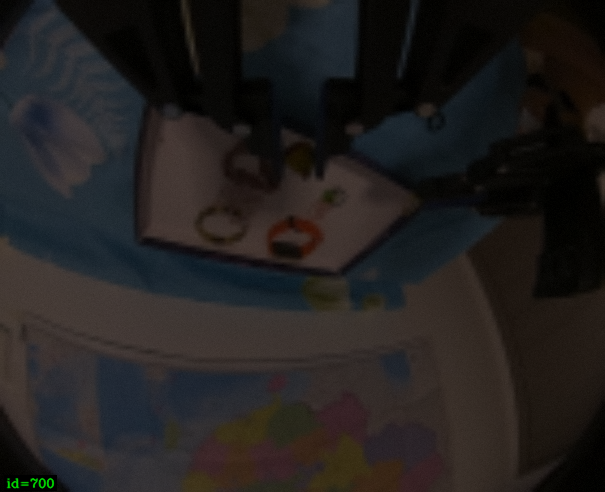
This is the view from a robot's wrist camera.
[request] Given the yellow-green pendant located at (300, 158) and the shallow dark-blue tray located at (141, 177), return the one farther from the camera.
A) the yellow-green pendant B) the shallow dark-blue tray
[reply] B)
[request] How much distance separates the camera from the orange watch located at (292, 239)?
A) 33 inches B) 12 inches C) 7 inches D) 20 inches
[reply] B)
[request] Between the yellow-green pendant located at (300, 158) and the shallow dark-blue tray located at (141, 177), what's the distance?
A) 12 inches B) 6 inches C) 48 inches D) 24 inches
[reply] B)
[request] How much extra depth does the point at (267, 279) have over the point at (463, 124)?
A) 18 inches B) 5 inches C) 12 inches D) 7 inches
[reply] D)
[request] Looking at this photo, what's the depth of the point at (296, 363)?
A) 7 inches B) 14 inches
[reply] B)
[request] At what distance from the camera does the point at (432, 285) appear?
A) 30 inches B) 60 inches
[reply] A)
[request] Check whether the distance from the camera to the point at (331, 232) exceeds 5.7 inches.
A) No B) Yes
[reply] B)
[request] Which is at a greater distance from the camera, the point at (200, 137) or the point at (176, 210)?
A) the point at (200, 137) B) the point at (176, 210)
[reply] B)
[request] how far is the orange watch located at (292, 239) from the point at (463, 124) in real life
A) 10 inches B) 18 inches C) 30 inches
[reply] A)
